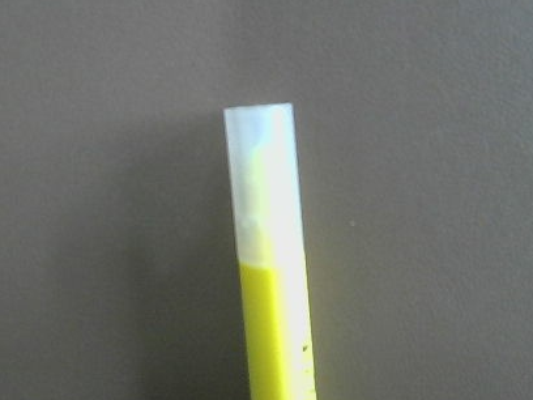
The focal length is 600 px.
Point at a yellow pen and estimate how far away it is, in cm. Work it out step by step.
Pixel: (259, 131)
Endpoints: (242, 295), (305, 289)
Apparent size = sqrt((305 - 242)**2 + (295 - 289)**2) = 63 px
Physical size ~ 1.5 cm
Distance = focal length * physical size / apparent size = 600 * 1.5 / 63 = 14.3 cm
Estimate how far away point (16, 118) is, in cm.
14.4
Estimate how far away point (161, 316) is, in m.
0.149
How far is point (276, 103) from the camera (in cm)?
14.3
